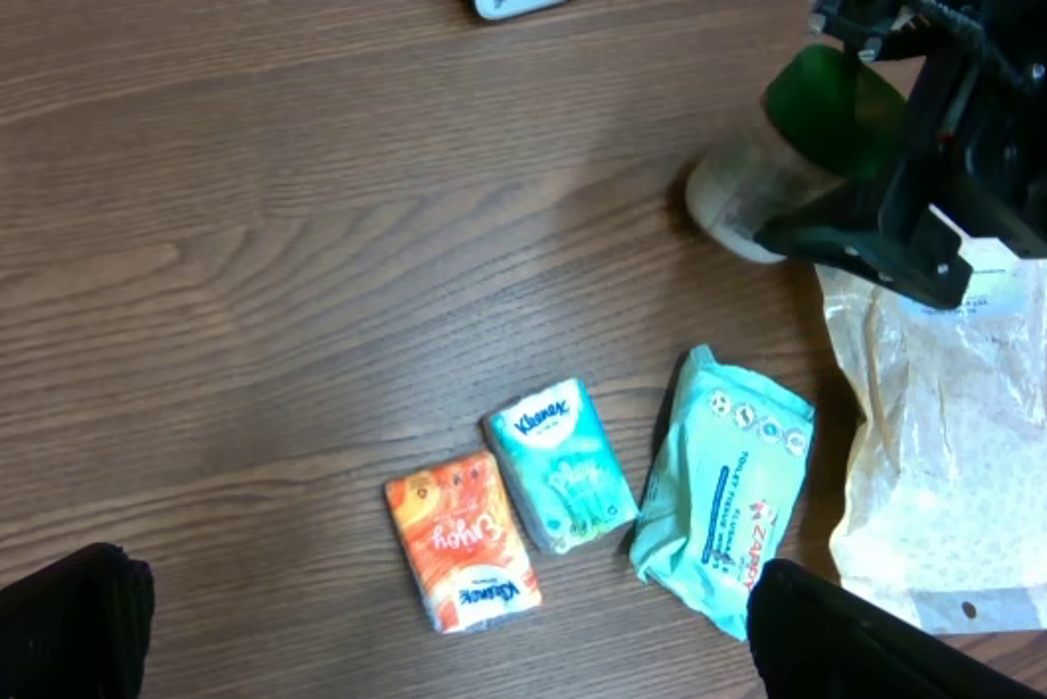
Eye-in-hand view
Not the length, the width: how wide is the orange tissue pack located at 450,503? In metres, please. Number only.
0.050

